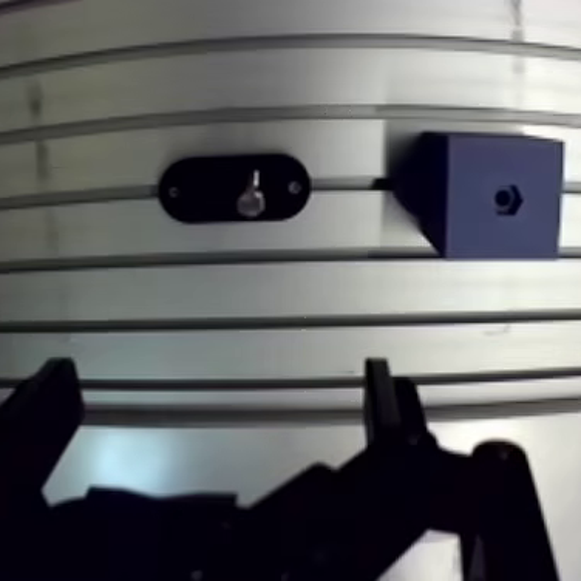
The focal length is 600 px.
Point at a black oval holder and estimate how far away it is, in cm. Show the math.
Location: (203, 184)
Edges: (158, 191), (311, 186)
Apparent size = sqrt((311 - 158)**2 + (191 - 186)**2) = 153 px
True size ~ 10.5 cm
Depth = focal length * true size / apparent size = 600 * 10.5 / 153 = 41.2 cm
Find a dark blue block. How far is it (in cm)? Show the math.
Location: (476, 183)
Edges: (476, 259), (478, 135)
Apparent size = sqrt((478 - 476)**2 + (259 - 135)**2) = 124 px
True size ~ 7.4 cm
Depth = focal length * true size / apparent size = 600 * 7.4 / 124 = 35.8 cm
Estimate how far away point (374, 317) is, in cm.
44.0
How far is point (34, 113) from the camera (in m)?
0.377
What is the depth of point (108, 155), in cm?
39.1
